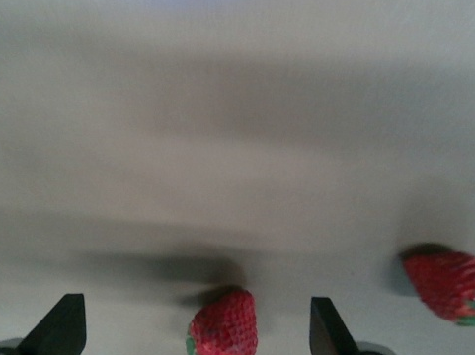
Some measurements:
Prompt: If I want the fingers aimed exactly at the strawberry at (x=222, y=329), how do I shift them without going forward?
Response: Right by 0.4 inches, down by 0.5 inches

